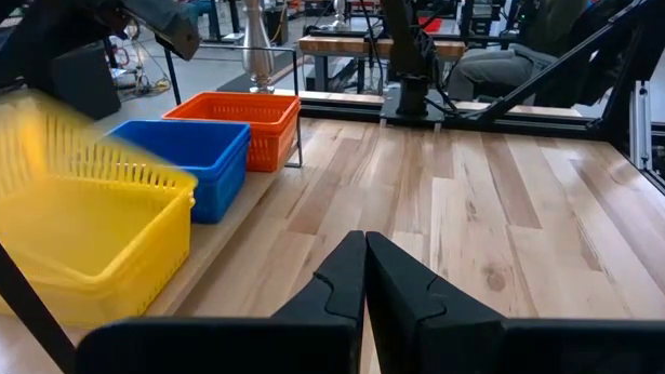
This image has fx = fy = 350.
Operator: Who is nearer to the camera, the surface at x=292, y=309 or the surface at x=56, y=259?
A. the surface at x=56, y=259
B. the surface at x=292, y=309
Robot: B
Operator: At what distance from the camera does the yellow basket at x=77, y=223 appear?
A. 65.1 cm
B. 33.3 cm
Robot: B
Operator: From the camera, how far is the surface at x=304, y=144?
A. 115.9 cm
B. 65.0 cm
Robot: B
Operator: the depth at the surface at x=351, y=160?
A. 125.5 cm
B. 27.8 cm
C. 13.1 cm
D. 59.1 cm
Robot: D
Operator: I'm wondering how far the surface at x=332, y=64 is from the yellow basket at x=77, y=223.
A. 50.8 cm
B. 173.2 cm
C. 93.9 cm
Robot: B
